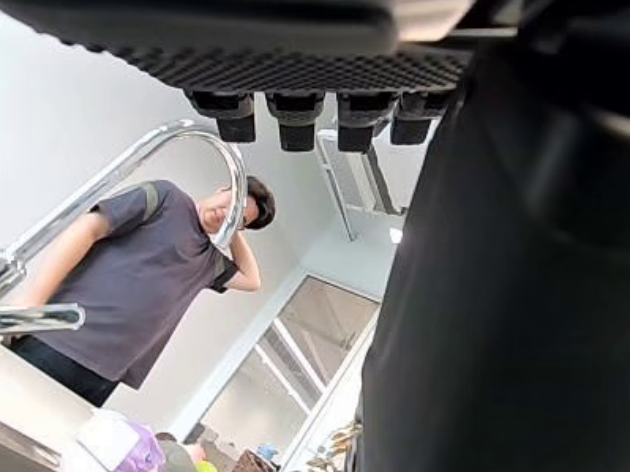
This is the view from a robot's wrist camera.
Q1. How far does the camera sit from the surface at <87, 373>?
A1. 1436 millimeters

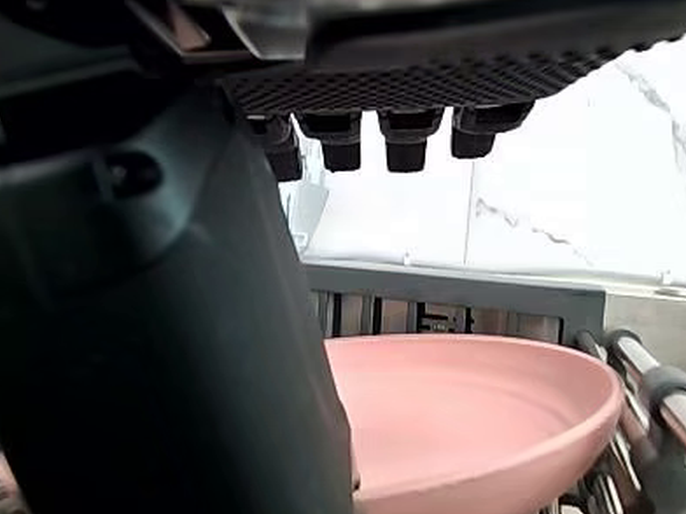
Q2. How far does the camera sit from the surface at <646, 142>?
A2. 419 millimeters

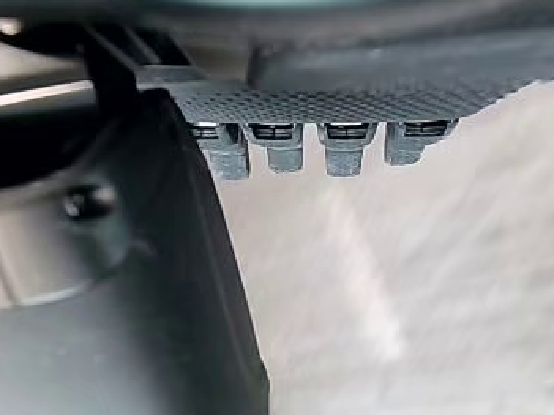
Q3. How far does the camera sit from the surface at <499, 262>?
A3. 660 millimeters

